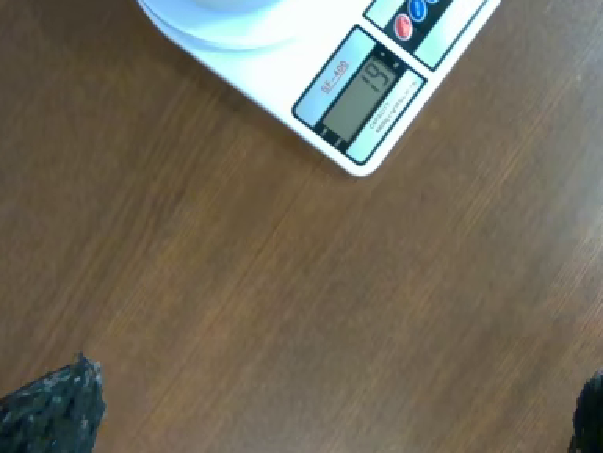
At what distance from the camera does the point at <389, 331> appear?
32.1 centimeters.
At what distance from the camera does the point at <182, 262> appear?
33.4 centimeters.
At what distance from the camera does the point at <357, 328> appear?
32.3 centimeters.
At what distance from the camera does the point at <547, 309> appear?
31.1 centimeters.
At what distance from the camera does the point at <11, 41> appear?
34.7 centimeters.
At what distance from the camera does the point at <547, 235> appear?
31.2 centimeters.
